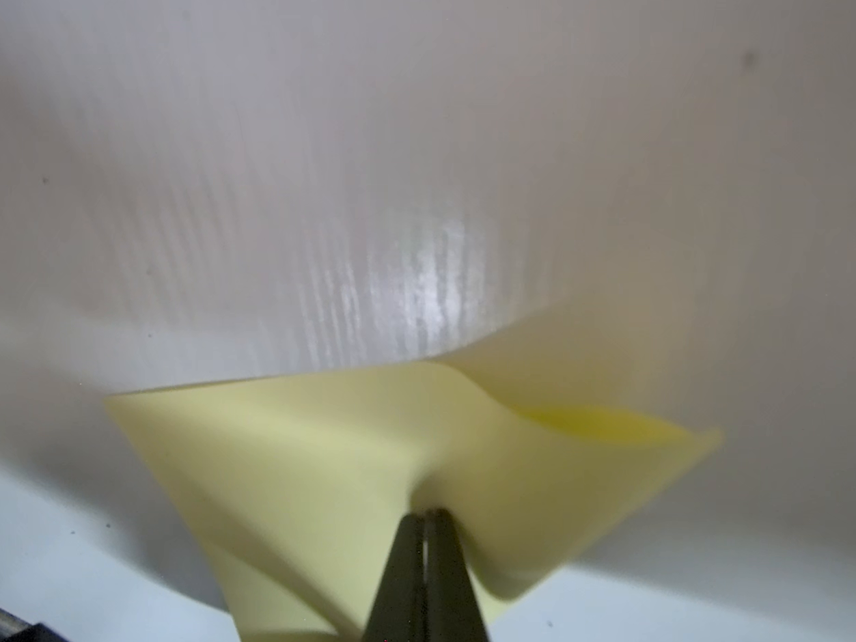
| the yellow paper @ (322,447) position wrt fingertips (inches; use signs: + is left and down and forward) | [0.8, -0.7, 0.3] |
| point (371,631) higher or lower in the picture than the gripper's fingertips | lower |
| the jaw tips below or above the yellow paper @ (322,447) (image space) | below |
